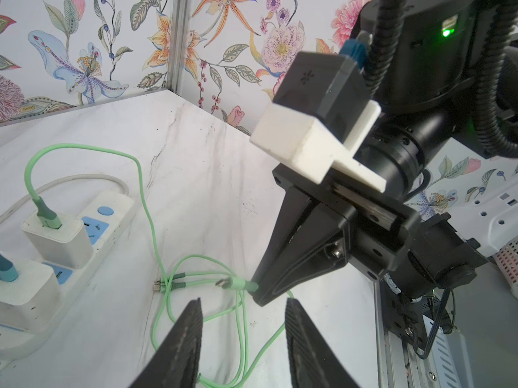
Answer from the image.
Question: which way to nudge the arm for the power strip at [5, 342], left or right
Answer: left

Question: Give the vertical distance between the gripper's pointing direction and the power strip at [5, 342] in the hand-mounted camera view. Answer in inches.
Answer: down: 4 in

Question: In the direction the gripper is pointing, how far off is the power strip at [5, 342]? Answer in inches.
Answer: 2 in

